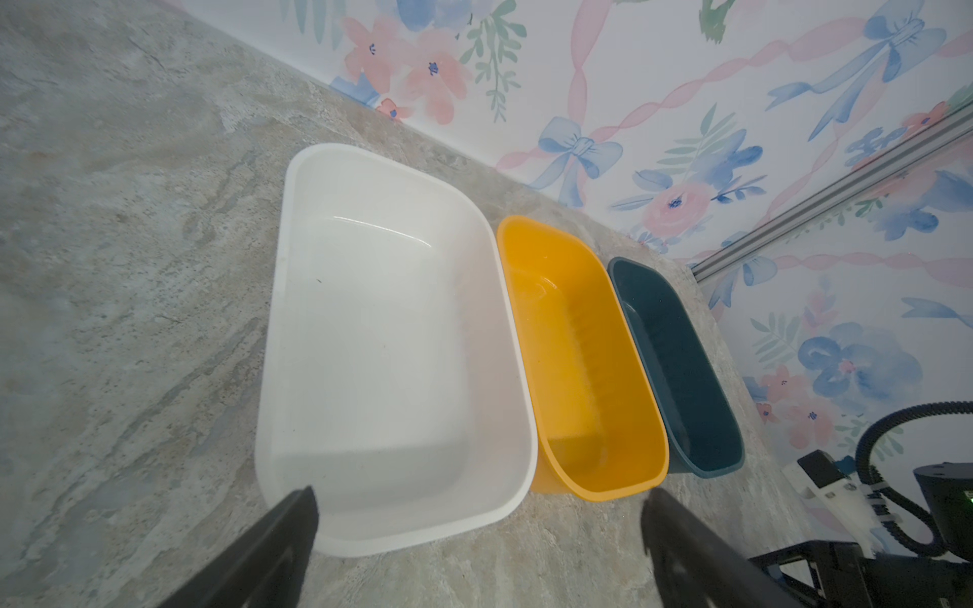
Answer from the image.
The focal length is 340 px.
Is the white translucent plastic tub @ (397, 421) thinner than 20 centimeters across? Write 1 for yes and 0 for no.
1
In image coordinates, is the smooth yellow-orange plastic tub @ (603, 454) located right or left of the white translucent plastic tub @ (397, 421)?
right
